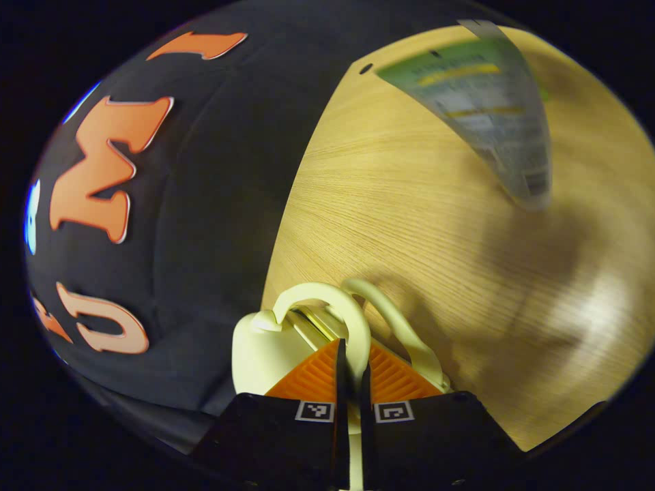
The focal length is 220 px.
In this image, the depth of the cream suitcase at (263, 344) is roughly 176 millimetres.
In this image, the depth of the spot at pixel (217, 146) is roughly 453 millimetres.
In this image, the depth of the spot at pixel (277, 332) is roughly 190 millimetres.
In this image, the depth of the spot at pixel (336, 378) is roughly 92 millimetres.
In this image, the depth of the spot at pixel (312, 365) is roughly 106 millimetres.
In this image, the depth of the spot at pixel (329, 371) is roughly 99 millimetres.
